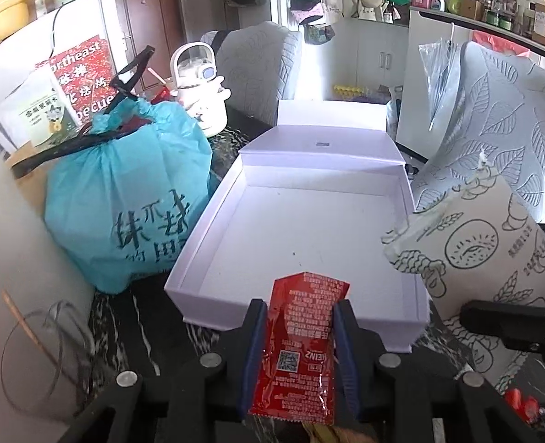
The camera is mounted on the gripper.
**Hey, which is nearer the camera, the dark marble table at x=126, y=317 or the white kettle at x=200, y=83? Answer in a sentence.**
That's the dark marble table.

**At what distance from the camera does the red ketchup packet at x=298, y=349 appear, in cm? A rough figure will do. Tell me briefly.**
Maybe 11 centimetres.

**Estimate how far from the lens the teal plastic bag at x=126, y=202 is. Give it in cm. A rough figure will do. Tell me briefly.**
23 centimetres, roughly.

**Give me the depth of the leaf-patterned chair at x=511, y=129. Give it in cm. A rough figure will do. Tell me briefly.**
Depth: 56 centimetres.

**From the camera's point of view, is the open white box at x=310, y=229 or the point at x=197, y=2 farther away? Answer in a sentence.**
The farther one is the point at x=197, y=2.

